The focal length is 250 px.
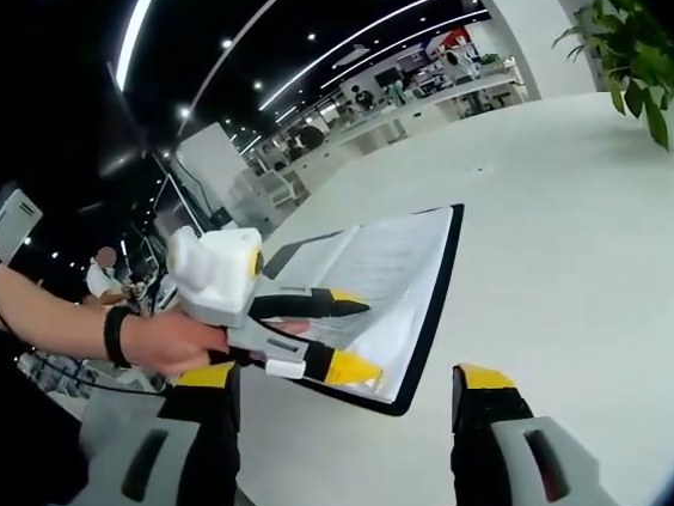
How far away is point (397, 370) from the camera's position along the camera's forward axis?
20.1 centimetres

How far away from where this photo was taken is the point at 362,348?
0.234 meters

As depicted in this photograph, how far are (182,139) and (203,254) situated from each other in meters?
5.255

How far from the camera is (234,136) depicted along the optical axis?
14.919ft

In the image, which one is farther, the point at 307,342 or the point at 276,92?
the point at 276,92

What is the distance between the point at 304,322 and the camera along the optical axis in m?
0.275

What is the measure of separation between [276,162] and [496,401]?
17.001ft

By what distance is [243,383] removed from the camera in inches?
12.17

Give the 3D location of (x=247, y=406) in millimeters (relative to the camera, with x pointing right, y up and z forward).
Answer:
(-115, -194, 265)

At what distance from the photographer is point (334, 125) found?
494.9cm

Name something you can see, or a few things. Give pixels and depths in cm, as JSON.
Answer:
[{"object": "folder", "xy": [391, 267], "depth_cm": 32.9}]

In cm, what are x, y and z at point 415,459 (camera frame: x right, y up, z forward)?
(5.6, -15.0, 13.1)

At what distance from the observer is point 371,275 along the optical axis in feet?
1.105

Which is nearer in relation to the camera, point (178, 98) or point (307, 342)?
point (307, 342)

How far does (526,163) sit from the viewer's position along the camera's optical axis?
1.126ft

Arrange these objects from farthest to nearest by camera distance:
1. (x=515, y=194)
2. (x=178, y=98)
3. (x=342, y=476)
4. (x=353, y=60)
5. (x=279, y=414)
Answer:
1. (x=353, y=60)
2. (x=178, y=98)
3. (x=515, y=194)
4. (x=279, y=414)
5. (x=342, y=476)

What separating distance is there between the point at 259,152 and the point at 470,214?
5.206 meters

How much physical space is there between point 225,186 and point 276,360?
15.424ft
